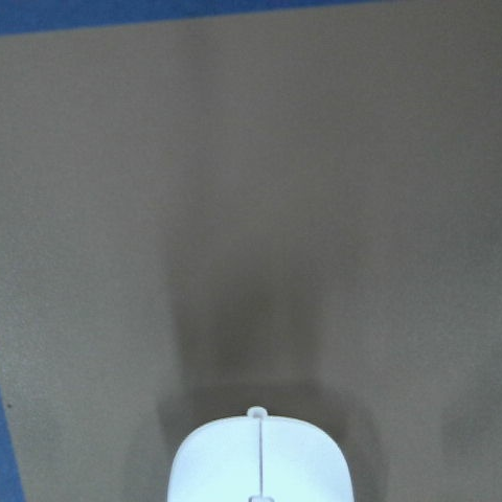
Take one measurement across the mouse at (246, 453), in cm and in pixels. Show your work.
Actual span ≈ 5.1 cm
Edge pixels: (176, 453), (342, 453)
Apparent span = 342 - 176 = 166 px
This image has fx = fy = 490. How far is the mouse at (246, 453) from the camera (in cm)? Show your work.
Distance = focal length * actual span / apparent span = 490 * 5.1 / 166 = 15.1 cm
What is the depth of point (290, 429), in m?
0.143
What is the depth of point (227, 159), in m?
0.142
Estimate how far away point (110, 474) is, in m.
0.175
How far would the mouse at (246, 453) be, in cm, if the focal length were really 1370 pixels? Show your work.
Distance = focal length * actual span / apparent span = 1370 * 5.1 / 166 = 42.1 cm
